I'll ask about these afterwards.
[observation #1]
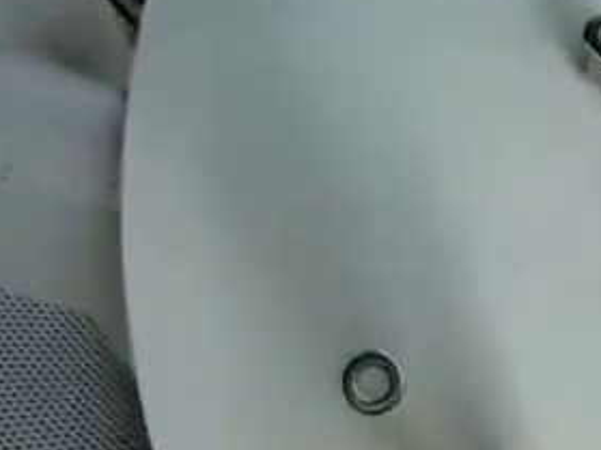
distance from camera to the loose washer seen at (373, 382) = 5.1 inches
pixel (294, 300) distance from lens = 6.0 inches
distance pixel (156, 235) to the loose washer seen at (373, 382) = 4.3 inches
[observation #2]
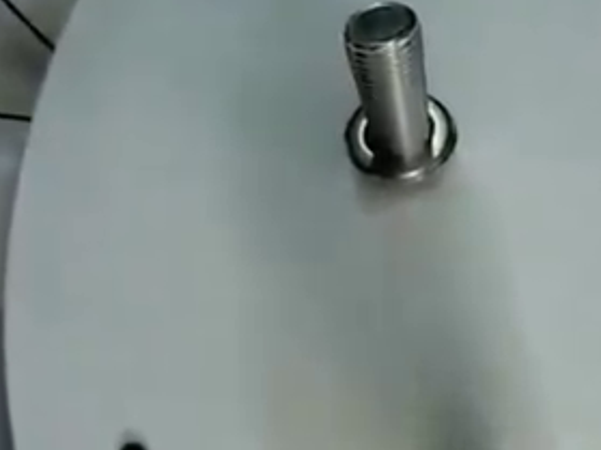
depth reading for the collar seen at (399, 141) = 5.3 inches
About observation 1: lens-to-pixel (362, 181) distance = 6.3 inches
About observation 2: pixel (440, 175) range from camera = 6.1 inches
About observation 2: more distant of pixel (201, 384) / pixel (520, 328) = pixel (201, 384)
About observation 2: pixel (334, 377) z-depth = 5.5 inches
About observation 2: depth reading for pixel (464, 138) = 6.2 inches
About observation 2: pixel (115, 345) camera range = 6.8 inches
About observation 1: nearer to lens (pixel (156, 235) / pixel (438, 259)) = pixel (438, 259)
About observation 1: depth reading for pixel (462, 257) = 5.4 inches
